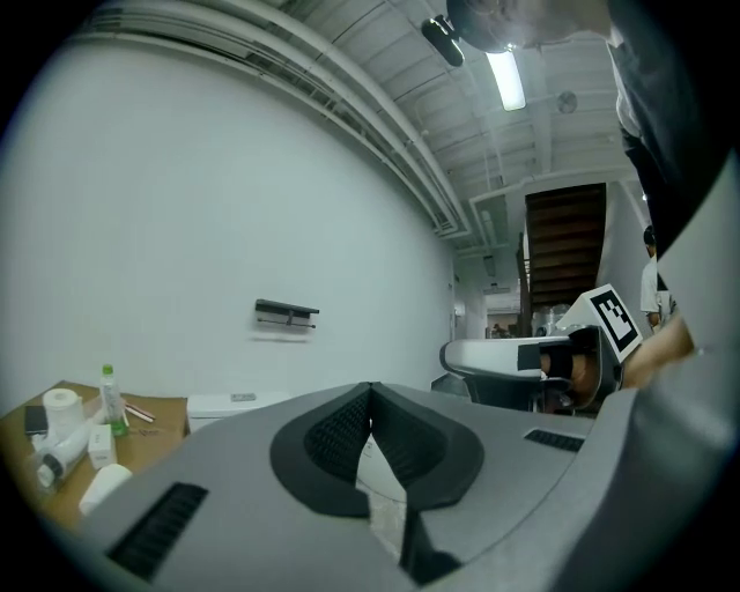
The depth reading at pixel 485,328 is 3.42 metres.
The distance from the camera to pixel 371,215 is 1.38 metres.
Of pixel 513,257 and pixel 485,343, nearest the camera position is pixel 485,343.
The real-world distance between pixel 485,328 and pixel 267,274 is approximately 4.13 metres.
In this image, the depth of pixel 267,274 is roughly 0.75 metres.
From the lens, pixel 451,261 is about 3.05 metres away.
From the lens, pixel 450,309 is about 2.70 metres away.
